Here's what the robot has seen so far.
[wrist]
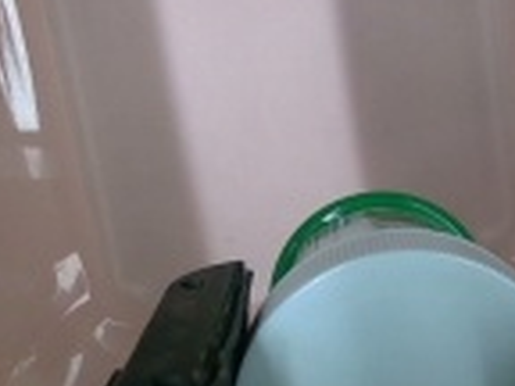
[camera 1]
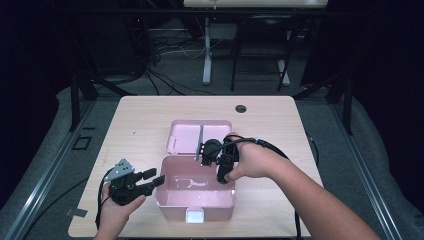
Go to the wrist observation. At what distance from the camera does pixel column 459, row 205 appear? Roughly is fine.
From where the picture was taken, pixel column 459, row 205 is about 26 cm away.
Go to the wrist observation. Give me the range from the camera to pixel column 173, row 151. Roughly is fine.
Pixel column 173, row 151 lies at roughly 26 cm from the camera.
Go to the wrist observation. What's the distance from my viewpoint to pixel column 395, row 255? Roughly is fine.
Looking through the camera, pixel column 395, row 255 is about 8 cm away.
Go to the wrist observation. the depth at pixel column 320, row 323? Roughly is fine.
The distance between the lens and pixel column 320, row 323 is 8 cm.
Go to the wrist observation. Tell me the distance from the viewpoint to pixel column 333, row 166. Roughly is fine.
The distance from the camera to pixel column 333, row 166 is 26 cm.
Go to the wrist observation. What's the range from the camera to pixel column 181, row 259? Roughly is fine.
The camera sees pixel column 181, row 259 at a depth of 27 cm.
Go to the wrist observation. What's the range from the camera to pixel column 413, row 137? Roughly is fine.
The distance between the lens and pixel column 413, row 137 is 26 cm.
